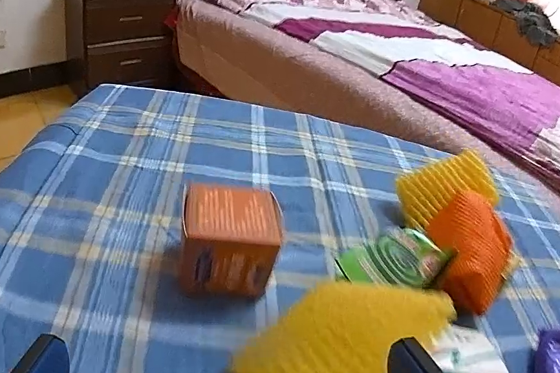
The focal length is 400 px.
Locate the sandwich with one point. I can't find the sandwich in this picture.
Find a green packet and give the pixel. x=391, y=258
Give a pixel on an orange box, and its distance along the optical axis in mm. x=229, y=245, 193 millimetres
